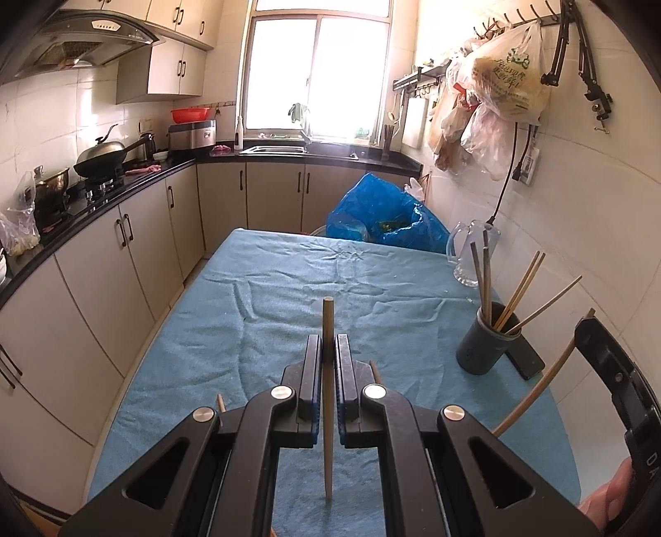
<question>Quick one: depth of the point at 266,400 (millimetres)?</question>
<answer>I'd say 74 mm.</answer>
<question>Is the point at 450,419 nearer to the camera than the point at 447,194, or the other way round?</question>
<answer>I'd say the point at 450,419.</answer>
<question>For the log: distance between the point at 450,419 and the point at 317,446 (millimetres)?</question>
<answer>About 248 mm apart.</answer>
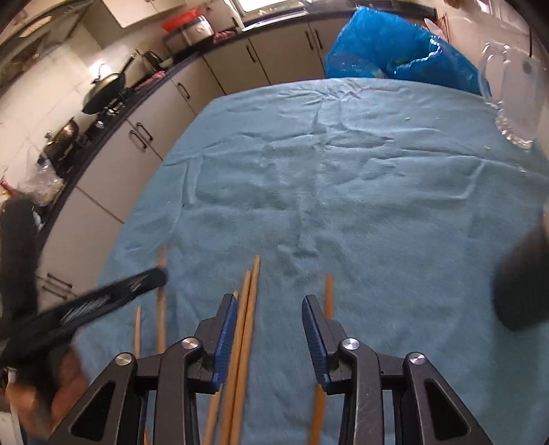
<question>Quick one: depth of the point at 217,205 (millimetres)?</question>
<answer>I'd say 268 mm.</answer>
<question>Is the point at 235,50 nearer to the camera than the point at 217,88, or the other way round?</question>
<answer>I'd say the point at 235,50.</answer>
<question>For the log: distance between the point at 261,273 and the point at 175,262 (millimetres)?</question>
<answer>About 110 mm apart.</answer>
